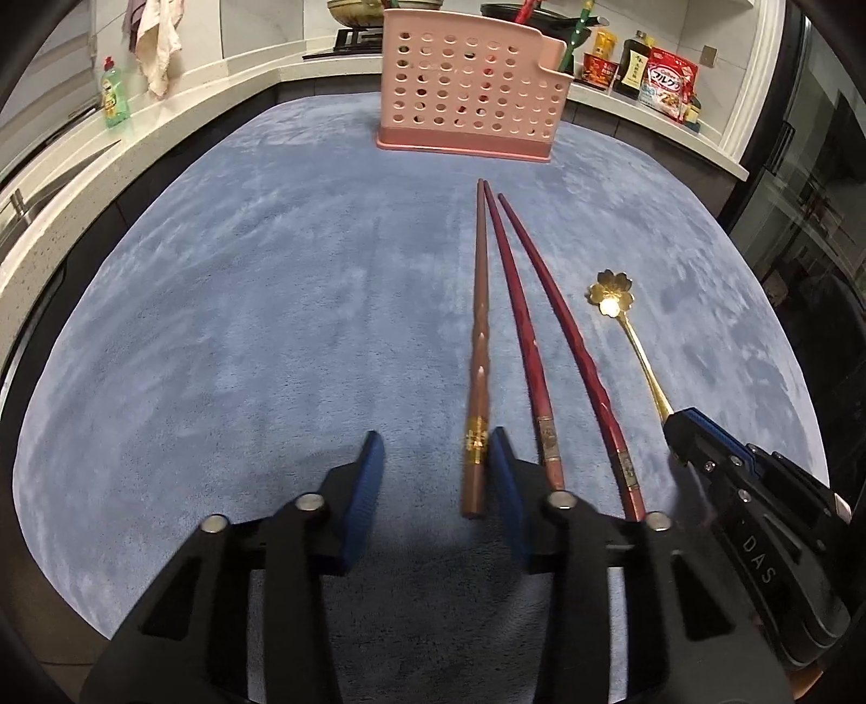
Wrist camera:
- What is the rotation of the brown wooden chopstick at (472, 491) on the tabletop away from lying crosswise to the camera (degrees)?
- around 85°
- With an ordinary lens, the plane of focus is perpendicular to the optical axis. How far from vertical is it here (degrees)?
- around 56°
